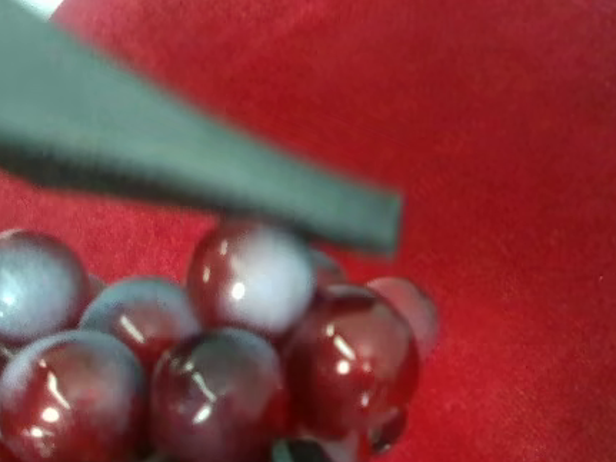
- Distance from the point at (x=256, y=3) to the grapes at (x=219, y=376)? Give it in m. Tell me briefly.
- ~0.562 meters
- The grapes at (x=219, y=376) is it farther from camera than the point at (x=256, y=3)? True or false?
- False.
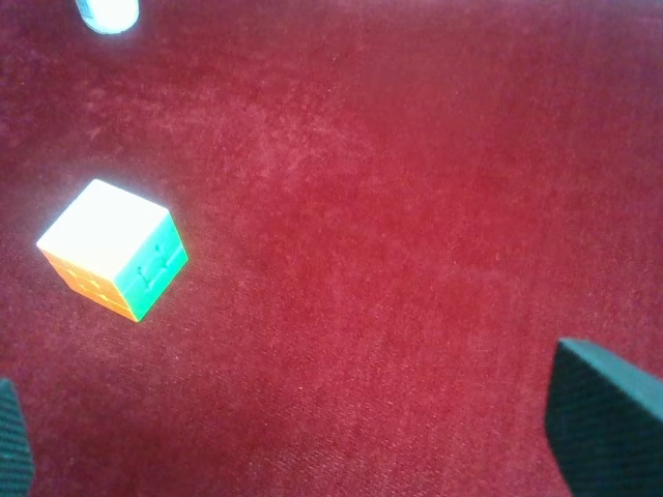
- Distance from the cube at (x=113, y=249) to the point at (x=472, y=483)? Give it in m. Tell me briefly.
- ~0.244 meters
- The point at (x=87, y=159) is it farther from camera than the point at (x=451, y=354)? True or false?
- True.
